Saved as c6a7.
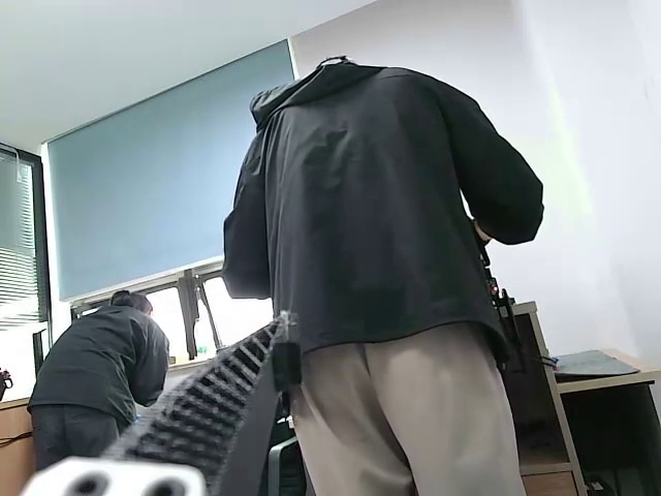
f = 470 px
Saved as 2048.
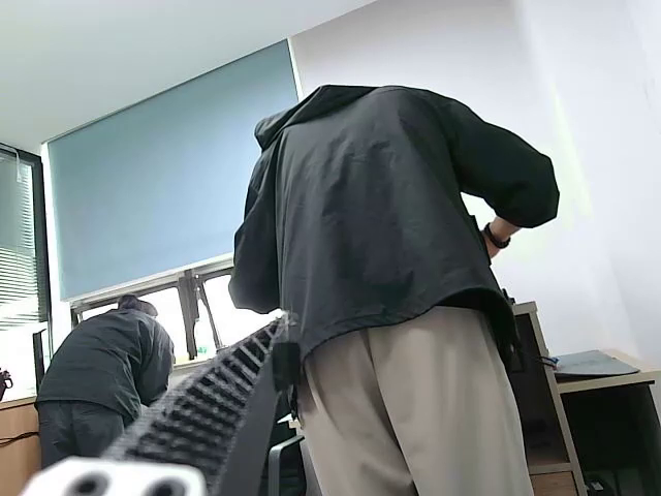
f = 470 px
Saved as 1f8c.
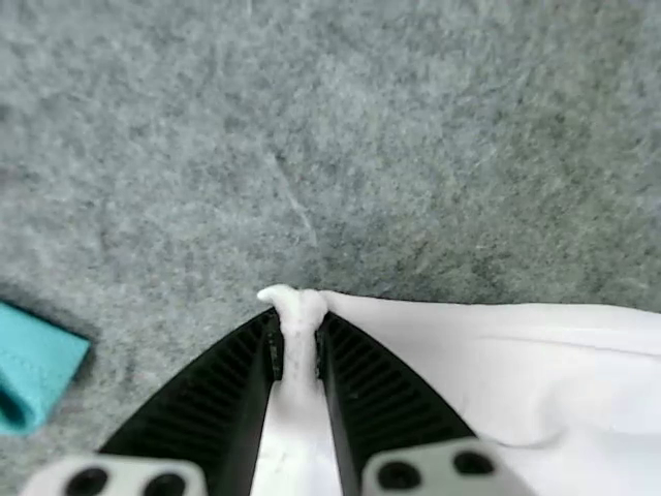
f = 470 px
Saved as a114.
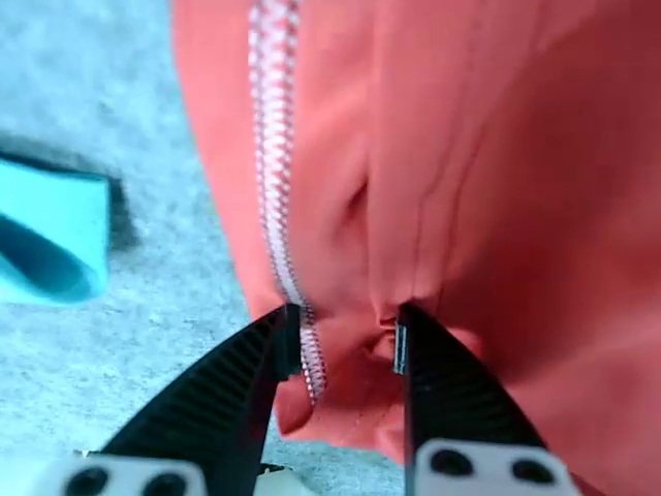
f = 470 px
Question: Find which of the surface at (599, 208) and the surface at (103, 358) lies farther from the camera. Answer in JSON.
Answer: {"value": "surface at (103, 358)"}

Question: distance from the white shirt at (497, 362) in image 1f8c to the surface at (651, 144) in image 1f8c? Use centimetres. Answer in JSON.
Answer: {"value_cm": 7}

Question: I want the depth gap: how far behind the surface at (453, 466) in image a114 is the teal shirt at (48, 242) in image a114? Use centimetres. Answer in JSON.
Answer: {"value_cm": 3}

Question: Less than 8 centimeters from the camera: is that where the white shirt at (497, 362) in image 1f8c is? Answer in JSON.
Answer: {"value": false}

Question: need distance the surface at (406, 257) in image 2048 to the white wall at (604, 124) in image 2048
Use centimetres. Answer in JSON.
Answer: {"value_cm": 148}

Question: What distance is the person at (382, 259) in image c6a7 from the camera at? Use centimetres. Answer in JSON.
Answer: {"value_cm": 65}

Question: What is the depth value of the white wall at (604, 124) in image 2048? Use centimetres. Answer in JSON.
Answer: {"value_cm": 172}

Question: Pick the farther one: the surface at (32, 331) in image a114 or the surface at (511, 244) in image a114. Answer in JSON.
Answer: {"value": "surface at (32, 331) in image a114"}

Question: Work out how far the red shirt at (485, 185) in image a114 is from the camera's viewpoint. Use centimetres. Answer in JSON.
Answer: {"value_cm": 9}

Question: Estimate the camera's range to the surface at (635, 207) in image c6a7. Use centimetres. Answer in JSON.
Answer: {"value_cm": 167}

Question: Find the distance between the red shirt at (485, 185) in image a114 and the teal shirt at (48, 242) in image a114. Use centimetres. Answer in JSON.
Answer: {"value_cm": 9}

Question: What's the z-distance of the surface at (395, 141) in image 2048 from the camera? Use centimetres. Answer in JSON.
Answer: {"value_cm": 75}

